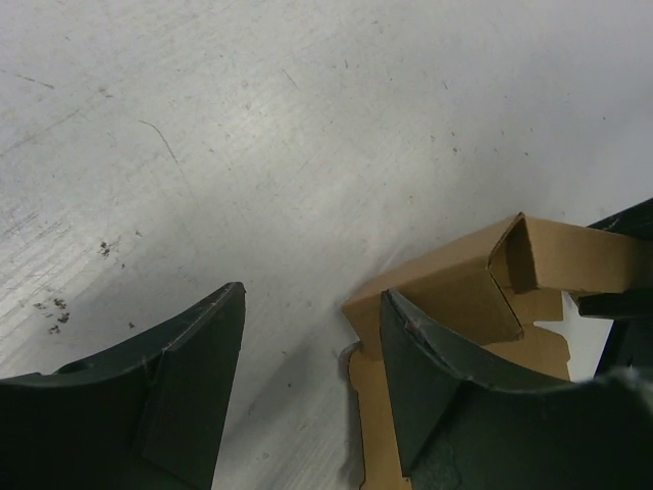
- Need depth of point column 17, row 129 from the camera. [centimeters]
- About 13.1 cm.
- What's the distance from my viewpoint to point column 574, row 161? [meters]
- About 0.305 m.
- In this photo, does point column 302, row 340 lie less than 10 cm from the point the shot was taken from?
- No.
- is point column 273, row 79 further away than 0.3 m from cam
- No.
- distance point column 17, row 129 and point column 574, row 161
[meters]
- About 0.342 m.
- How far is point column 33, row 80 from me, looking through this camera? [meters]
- About 0.135 m.
